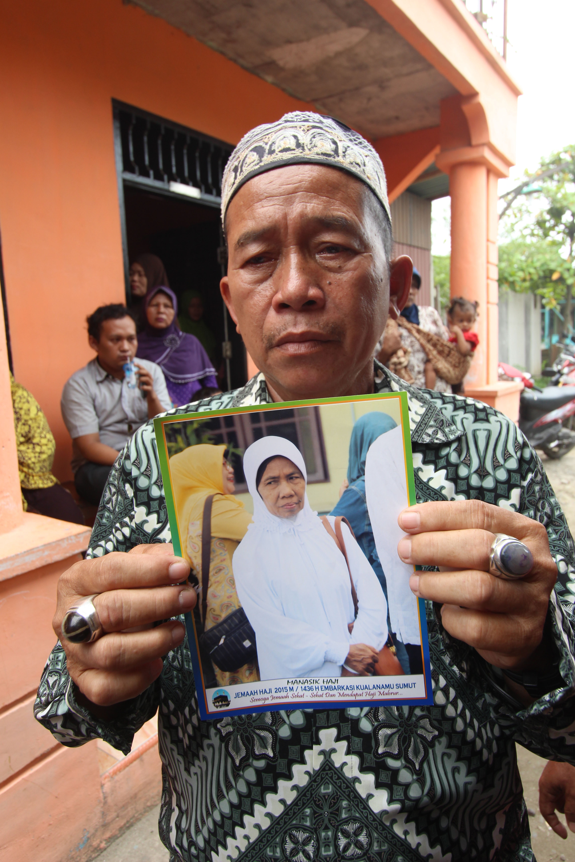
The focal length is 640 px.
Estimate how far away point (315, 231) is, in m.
0.667
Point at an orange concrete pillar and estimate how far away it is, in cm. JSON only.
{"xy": [479, 263], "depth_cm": 361.9}
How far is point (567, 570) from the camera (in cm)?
66.4
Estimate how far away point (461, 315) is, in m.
3.513
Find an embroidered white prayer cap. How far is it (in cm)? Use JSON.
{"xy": [303, 151], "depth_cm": 68.4}
